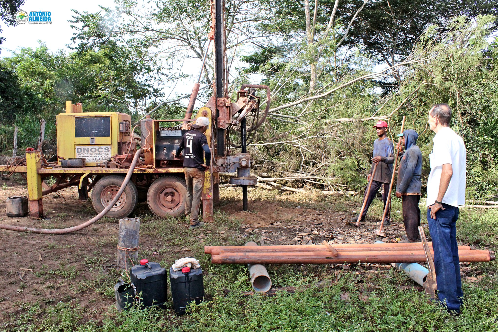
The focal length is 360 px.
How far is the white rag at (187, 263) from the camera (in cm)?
362.1
